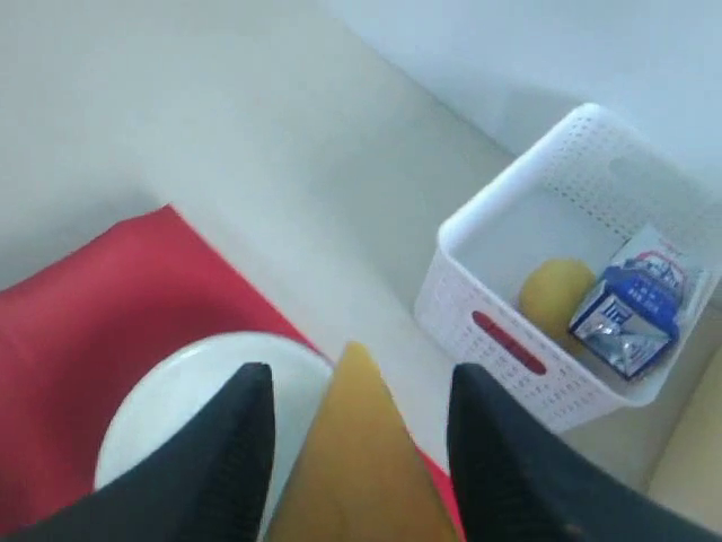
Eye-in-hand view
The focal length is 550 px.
proximity winner the spot at (x=635, y=150) vs the spot at (x=641, y=367):
The spot at (x=641, y=367).
the spot at (x=161, y=358) or the spot at (x=85, y=137) in front:
The spot at (x=161, y=358).
spatial distance the spot at (x=85, y=137) to the spot at (x=271, y=37):
20.9 centimetres.
extra depth of the spot at (x=271, y=37) over the spot at (x=499, y=283):
12.3 centimetres.
the spot at (x=654, y=174) depth (from camera):
43.4 centimetres.
